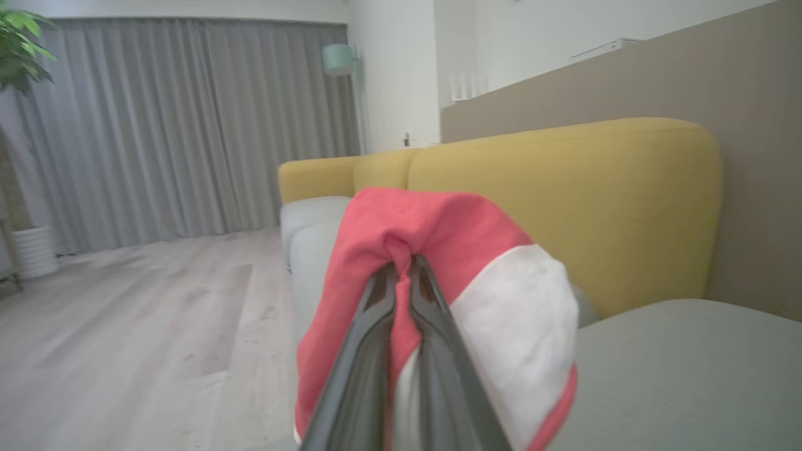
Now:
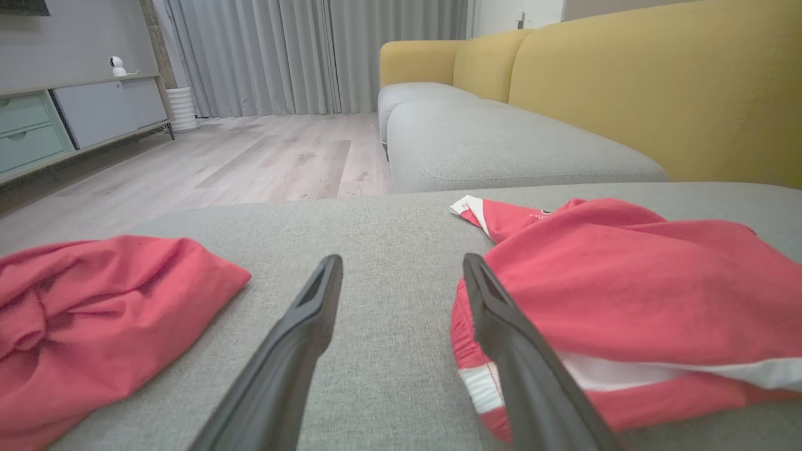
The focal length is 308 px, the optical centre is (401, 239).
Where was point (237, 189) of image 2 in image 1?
[95, 362]
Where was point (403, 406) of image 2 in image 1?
out of view
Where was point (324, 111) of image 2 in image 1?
[223, 231]
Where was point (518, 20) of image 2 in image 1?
[404, 139]
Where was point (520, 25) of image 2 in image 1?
[406, 143]
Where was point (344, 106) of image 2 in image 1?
[245, 223]
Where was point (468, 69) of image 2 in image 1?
[366, 182]
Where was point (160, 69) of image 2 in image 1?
[9, 210]
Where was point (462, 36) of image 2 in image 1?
[357, 150]
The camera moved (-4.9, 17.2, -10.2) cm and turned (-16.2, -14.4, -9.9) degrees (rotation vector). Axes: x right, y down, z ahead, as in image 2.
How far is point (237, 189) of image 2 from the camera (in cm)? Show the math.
Same point in image 1: (95, 362)
Lens distortion: too large to triangulate
Estimated depth ~ 146.6 cm
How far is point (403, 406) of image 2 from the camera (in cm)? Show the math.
Same point in image 1: out of view, so can't triangulate
Estimated depth ~ 16.2 cm
